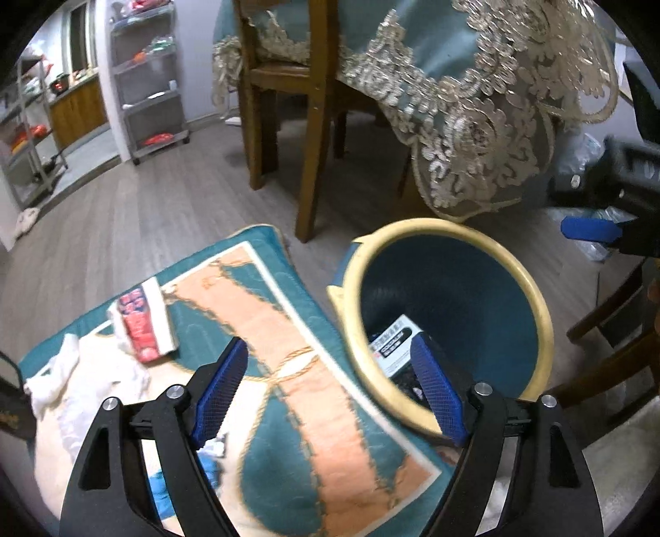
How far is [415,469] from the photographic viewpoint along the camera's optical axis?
0.159m

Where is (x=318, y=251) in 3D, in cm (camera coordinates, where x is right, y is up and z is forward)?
(-3.0, 5.2, 62.7)

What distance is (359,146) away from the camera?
3.417ft

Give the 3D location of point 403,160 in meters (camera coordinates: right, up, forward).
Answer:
(0.310, 0.481, 0.984)

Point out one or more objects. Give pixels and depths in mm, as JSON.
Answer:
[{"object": "red-and-white carton", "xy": [144, 326], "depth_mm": 209}, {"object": "mat", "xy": [289, 331], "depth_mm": 239}, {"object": "bin", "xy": [536, 306], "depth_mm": 238}]

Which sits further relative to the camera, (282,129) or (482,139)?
(282,129)

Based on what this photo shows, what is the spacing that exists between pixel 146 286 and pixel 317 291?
368 millimetres

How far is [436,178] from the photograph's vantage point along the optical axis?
0.286 m

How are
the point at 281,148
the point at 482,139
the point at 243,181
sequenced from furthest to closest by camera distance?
the point at 281,148 > the point at 243,181 > the point at 482,139

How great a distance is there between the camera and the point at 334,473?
159mm

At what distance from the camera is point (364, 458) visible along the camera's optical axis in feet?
0.550

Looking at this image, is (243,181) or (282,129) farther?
(282,129)

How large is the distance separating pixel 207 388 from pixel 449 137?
12.15 inches

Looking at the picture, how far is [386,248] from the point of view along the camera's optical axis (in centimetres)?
28.9

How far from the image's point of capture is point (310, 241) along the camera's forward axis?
0.649 metres

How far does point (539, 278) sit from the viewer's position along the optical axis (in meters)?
0.619

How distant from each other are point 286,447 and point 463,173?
0.331 m

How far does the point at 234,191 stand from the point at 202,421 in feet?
2.747
